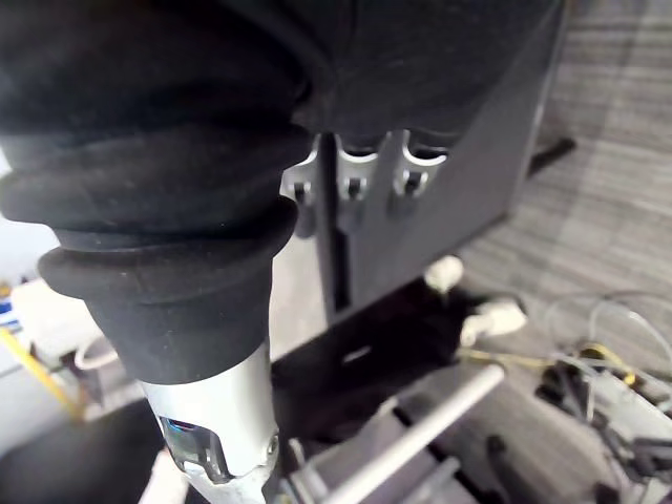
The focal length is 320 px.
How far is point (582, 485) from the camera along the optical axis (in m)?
0.92

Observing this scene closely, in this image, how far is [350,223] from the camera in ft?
0.66

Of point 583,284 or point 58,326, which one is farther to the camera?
point 583,284

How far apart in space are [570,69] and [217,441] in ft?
2.41

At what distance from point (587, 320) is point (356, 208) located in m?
0.79

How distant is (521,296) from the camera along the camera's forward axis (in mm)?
823

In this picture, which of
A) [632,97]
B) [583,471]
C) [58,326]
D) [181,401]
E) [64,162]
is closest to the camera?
[64,162]

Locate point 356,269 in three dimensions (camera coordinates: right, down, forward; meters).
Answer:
(0.032, 0.005, 0.370)

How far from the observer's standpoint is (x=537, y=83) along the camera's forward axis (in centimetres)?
42.7

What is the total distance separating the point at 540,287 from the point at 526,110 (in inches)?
19.23

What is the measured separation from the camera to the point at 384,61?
63 millimetres

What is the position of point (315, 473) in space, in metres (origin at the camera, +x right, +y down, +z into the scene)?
(-0.037, 0.567, 0.860)

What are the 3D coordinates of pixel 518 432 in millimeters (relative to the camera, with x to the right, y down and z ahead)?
(630, 558, 1054)

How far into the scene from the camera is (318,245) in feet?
1.04

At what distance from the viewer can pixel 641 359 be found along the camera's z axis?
0.65 metres

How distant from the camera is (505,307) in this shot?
85.1cm

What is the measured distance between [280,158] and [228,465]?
7.4cm

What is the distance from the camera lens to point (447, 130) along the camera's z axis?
0.315ft

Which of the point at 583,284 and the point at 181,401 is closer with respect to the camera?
the point at 181,401

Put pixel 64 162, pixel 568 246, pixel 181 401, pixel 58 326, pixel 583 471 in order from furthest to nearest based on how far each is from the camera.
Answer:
pixel 583 471
pixel 568 246
pixel 58 326
pixel 181 401
pixel 64 162

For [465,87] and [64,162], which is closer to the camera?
[64,162]

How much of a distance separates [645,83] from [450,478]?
1517 mm
